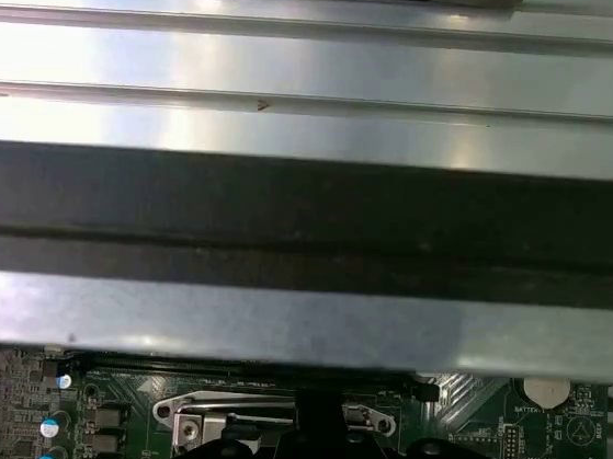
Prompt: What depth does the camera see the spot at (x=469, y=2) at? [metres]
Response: 0.223

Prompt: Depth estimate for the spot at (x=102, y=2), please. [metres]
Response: 0.221

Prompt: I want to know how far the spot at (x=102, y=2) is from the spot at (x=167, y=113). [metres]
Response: 0.068

